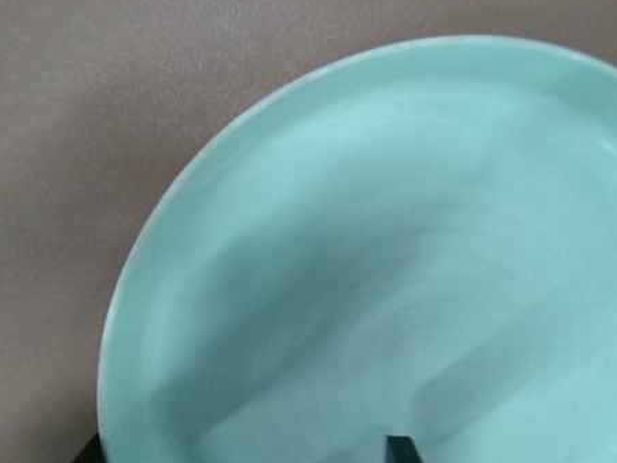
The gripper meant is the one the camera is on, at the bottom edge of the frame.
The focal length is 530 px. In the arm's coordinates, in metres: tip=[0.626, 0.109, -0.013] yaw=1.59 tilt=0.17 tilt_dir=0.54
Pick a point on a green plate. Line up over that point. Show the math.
Green plate: at (450, 243)
Going straight down, the gripper lands at: (253, 454)
Gap right in the image ≈ 0.056 m
Gap up in the image ≈ 0.066 m
Image right, in the arm's axes = (cos(yaw), sin(yaw)) = (cos(1.59), sin(1.59)) = (-0.019, 1.000)
Image up, in the arm's axes = (-sin(yaw), cos(yaw)) = (-1.000, -0.019)
Move = gap right × image right + gap up × image up = 0.056 × (-0.019, 1.000) + 0.066 × (-1.000, -0.019) = (-0.067, 0.055) m
Target = tip + move = (0.626, 0.109) + (-0.067, 0.055) = (0.559, 0.164) m
Distance to move = √((-0.067)² + 0.055²) = 0.087 m
Lined up before the move (within 0.02 m)? 0.087 ≥ 0.02, so no
